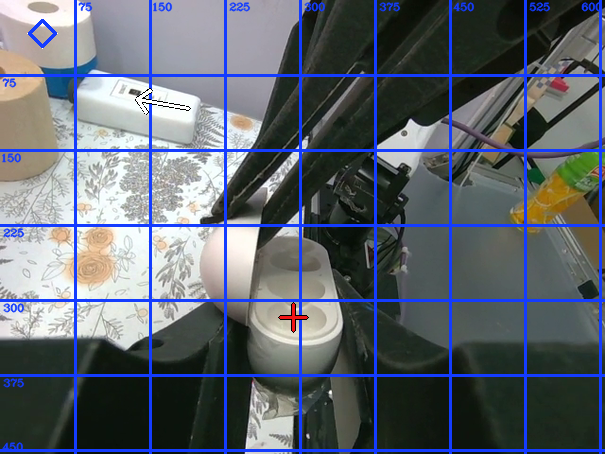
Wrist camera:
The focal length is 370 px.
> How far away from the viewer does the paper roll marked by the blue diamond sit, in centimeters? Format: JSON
{"estimate_cm": 48}
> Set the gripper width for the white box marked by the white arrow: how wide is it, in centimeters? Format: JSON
{"estimate_cm": 8}
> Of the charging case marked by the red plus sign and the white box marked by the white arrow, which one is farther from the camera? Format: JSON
{"estimate": "white box"}
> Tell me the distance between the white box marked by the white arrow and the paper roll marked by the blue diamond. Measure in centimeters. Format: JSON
{"estimate_cm": 13}
